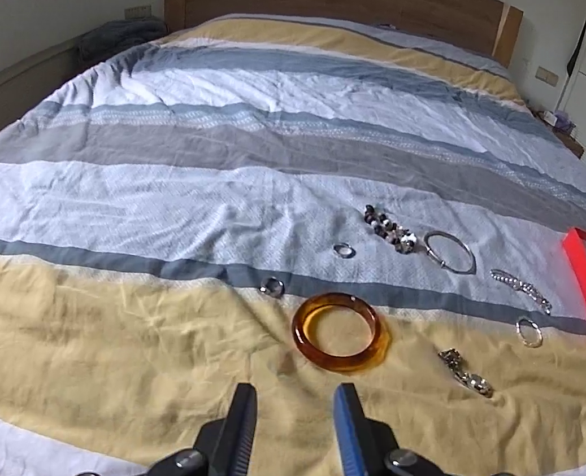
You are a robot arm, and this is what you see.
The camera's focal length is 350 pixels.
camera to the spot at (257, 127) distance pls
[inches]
23 in

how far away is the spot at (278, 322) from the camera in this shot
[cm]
29 cm

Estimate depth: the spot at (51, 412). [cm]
20 cm

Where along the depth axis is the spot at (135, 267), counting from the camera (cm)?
31 cm

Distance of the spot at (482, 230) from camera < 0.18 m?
no

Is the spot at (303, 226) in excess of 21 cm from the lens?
yes

